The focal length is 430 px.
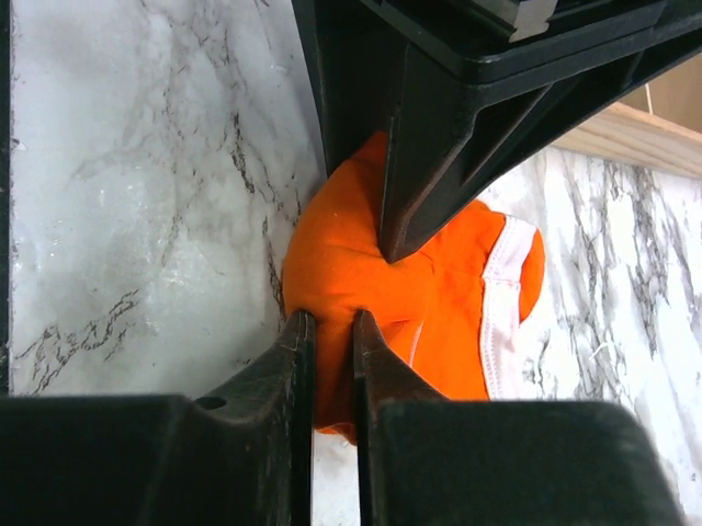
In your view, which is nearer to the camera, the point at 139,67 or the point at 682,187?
the point at 139,67

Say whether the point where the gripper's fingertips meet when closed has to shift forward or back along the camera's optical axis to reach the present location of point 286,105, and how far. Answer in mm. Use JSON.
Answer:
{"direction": "forward", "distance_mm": 23}

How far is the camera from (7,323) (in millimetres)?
115

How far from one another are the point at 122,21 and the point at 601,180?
307 millimetres

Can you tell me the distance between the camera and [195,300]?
0.143m

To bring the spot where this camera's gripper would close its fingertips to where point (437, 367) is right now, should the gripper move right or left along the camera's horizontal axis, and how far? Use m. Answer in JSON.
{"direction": "right", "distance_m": 0.038}

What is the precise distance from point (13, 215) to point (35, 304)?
0.026 m

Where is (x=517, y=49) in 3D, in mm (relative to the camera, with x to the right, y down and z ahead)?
(29, -39, 77)

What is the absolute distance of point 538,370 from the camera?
240 mm

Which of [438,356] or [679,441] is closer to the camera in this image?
[438,356]

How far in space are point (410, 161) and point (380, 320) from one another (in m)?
0.057

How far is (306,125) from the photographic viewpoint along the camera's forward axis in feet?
0.578

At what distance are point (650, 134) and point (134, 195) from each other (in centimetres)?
29.5

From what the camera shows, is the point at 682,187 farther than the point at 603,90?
Yes

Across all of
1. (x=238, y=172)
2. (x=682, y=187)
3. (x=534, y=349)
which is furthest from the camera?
(x=682, y=187)

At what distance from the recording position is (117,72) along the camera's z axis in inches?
5.47

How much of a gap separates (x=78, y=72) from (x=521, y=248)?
0.591ft

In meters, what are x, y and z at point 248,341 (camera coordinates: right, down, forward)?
(-0.037, 0.027, 0.152)

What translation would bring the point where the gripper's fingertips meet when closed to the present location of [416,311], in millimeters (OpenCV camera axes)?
(28, -3, 4)

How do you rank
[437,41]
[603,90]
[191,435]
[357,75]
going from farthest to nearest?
[357,75] > [603,90] > [437,41] > [191,435]

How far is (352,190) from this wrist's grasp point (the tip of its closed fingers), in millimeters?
46

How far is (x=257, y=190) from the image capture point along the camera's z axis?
0.161 metres

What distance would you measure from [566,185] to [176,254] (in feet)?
0.813

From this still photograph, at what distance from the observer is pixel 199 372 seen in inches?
5.56

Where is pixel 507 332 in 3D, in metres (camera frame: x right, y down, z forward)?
(0.068, 0.029, 0.190)

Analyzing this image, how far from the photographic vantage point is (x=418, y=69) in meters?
0.088

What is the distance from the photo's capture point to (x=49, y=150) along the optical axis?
0.413 ft
